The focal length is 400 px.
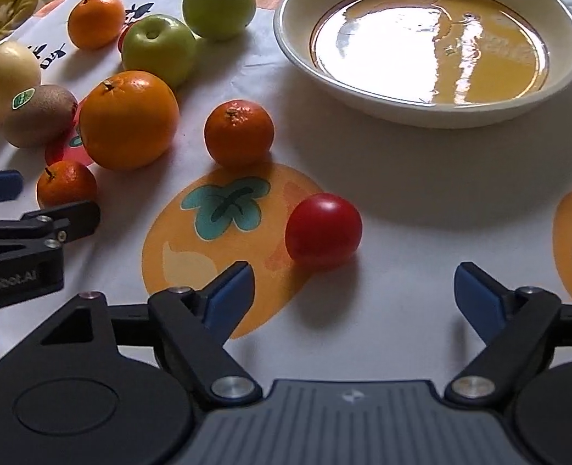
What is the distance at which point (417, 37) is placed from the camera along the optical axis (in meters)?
0.241

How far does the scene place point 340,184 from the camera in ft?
0.662

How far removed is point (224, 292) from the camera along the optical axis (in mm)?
115

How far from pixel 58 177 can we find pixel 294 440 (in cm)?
20.8

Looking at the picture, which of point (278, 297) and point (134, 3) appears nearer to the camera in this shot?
point (278, 297)

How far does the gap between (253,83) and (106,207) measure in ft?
0.400

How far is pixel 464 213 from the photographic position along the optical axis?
0.180m

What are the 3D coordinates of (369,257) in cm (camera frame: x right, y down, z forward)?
(3.7, 1.1, 17.9)

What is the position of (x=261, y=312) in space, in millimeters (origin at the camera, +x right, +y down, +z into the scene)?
(-11, 35, 176)

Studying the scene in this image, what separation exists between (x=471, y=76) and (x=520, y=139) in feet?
0.172

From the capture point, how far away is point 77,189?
20.8cm

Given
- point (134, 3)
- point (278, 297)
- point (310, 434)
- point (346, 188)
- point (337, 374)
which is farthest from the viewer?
point (134, 3)

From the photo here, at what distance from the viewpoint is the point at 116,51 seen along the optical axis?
31.4 cm

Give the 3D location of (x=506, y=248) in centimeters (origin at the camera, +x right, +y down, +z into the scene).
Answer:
(9.9, 1.0, 16.6)

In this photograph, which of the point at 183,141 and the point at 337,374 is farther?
the point at 183,141

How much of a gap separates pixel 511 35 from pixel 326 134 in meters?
0.155

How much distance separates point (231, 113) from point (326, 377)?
0.434 feet

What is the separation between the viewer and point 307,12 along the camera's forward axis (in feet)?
0.838

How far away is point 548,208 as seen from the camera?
0.170 meters

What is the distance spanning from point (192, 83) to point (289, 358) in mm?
195

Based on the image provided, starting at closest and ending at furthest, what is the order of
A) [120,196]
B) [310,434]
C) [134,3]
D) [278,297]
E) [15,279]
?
1. [310,434]
2. [15,279]
3. [278,297]
4. [120,196]
5. [134,3]

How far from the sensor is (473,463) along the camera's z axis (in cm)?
4.2

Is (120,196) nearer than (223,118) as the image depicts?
No
